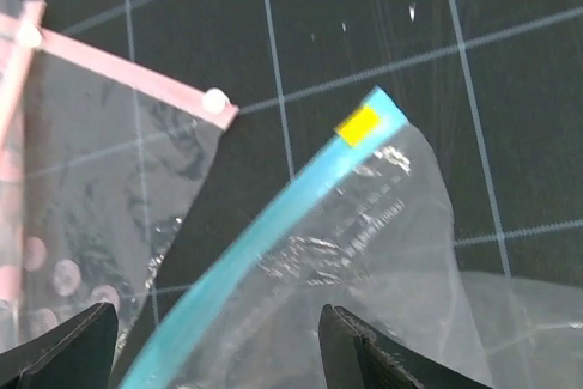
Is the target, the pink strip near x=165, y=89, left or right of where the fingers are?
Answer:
Easy: left.
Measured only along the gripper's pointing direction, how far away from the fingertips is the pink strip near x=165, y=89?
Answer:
21.7 centimeters along the approach axis.
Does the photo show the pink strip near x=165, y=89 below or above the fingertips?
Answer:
In the photo, the pink strip near x=165, y=89 is above the fingertips.
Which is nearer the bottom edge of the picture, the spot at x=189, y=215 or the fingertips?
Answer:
The fingertips are nearer the bottom of the picture than the spot at x=189, y=215.
